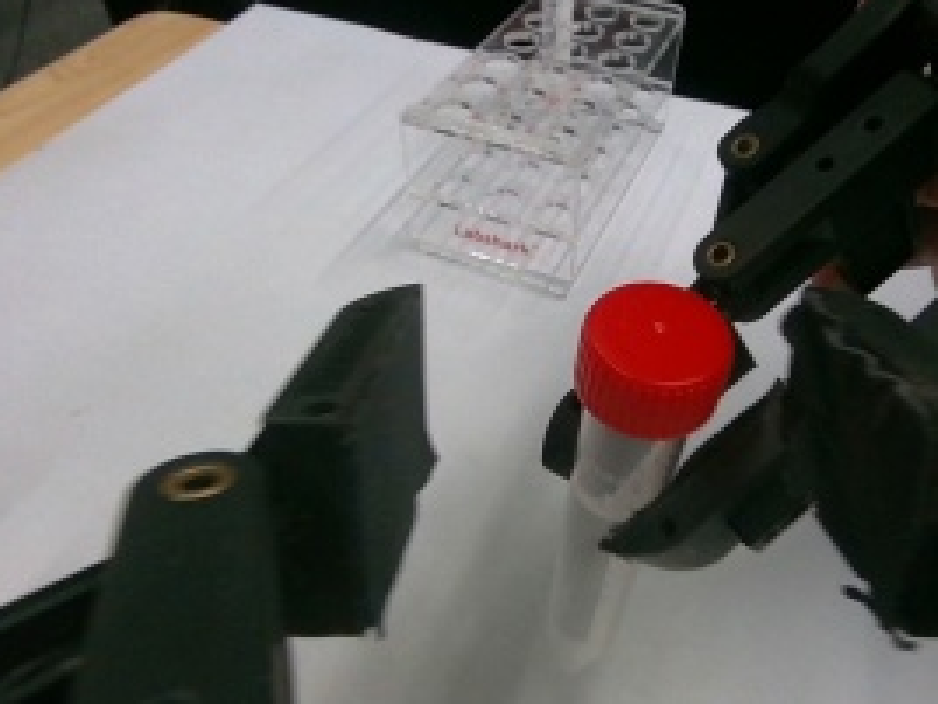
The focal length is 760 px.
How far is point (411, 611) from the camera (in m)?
0.240
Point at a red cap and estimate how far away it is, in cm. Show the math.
Position in the image: (656, 362)
Endpoints: (640, 437), (668, 286)
Apparent size = √((668 − 640)² + (437 − 286)²) = 154 px
Real size ≈ 2.2 cm
Distance = focal length × real size ÷ apparent size = 760 × 2.2 ÷ 154 = 10.9 cm
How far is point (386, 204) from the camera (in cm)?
38.5
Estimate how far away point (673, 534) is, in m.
0.121
